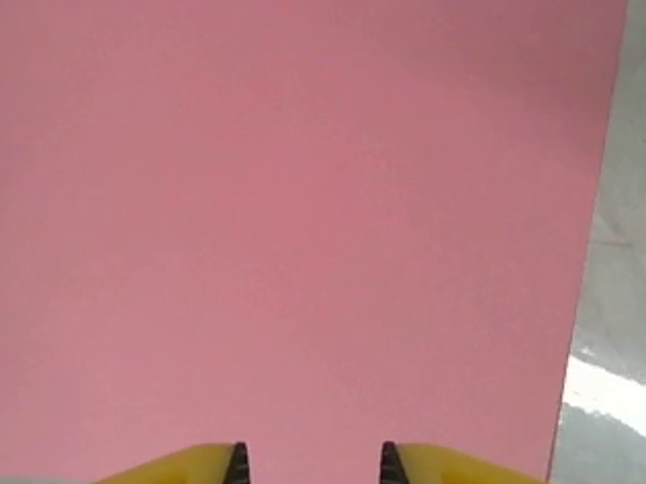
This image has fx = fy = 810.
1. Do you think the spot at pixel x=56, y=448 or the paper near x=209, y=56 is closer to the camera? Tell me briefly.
Going with the paper near x=209, y=56.
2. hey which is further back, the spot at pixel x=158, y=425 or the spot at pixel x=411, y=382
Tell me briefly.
The spot at pixel x=158, y=425 is the farther one.
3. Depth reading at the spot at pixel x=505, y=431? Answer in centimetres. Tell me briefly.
About 15.2 cm from the camera.
